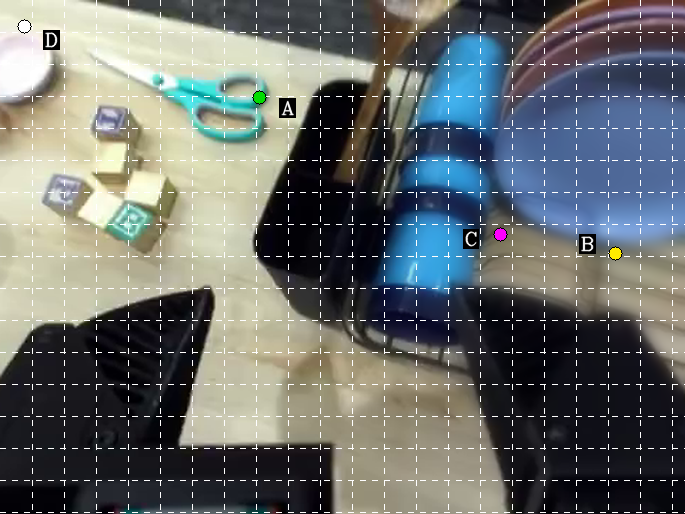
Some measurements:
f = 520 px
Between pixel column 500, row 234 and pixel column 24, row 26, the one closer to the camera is pixel column 500, row 234.
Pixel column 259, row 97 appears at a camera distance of 0.502 m.
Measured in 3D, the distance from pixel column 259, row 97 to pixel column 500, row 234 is 0.261 m.
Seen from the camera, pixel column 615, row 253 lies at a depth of 0.458 m.
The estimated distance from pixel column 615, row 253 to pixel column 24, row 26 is 0.633 m.
